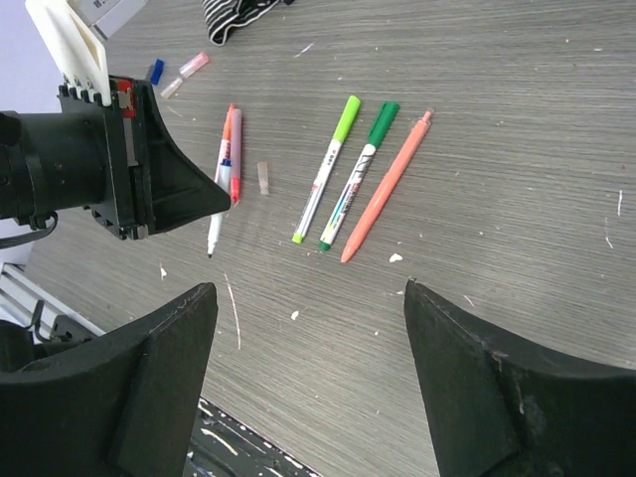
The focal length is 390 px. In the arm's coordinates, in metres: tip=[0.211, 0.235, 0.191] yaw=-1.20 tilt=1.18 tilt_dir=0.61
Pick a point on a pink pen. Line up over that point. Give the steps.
Pink pen: pixel (237, 116)
Where the gripper would land: (425, 314)
Offset right in the image ≈ -0.186 m
Offset up in the image ≈ 0.217 m
Image right, in the arm's axes = (cos(yaw), sin(yaw)) = (cos(-1.20), sin(-1.20)) = (0.362, -0.932)
Image up, in the arm's axes = (-sin(yaw), cos(yaw)) = (0.932, 0.362)
Move = offset right × image right + offset up × image up = -0.186 × (0.362, -0.932) + 0.217 × (0.932, 0.362) = (0.135, 0.252) m
New position = tip + move = (0.211, 0.235) + (0.135, 0.252) = (0.346, 0.487) m
Length of the move = √(0.135² + 0.252²) = 0.286 m
Lined up before the move (within 0.02 m)? 0.286 ≥ 0.02, so no
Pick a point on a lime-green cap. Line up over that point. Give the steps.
Lime-green cap: pixel (352, 106)
Where the gripper would land: (425, 314)
Offset right in the image ≈ -0.048 m
Offset up in the image ≈ 0.183 m
Image right, in the arm's axes = (cos(yaw), sin(yaw)) = (cos(-1.20), sin(-1.20)) = (0.362, -0.932)
Image up, in the arm's axes = (-sin(yaw), cos(yaw)) = (0.932, 0.362)
Move = offset right × image right + offset up × image up = -0.048 × (0.362, -0.932) + 0.183 × (0.932, 0.362) = (0.153, 0.111) m
New position = tip + move = (0.211, 0.235) + (0.153, 0.111) = (0.364, 0.346) m
Length of the move = √(0.153² + 0.111²) = 0.189 m
Lined up before the move (within 0.02 m)? 0.189 ≥ 0.02, so no
